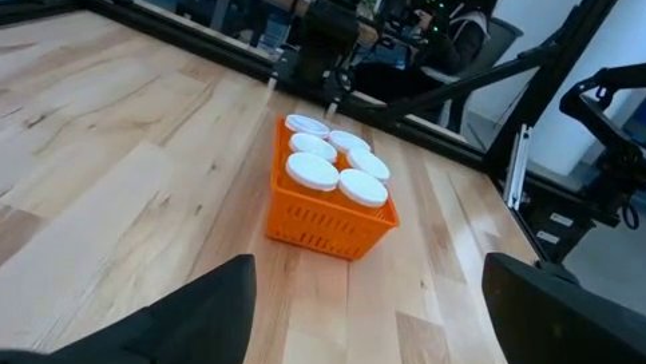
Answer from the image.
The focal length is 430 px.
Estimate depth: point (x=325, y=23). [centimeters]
About 66.8 centimeters
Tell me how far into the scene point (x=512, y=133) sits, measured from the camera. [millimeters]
About 762 millimeters
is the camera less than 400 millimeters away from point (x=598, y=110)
No
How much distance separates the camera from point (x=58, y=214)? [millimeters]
About 306 millimeters
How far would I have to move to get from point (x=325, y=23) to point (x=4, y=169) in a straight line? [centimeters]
About 47.9 centimeters
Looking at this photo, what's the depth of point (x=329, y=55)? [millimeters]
About 707 millimeters
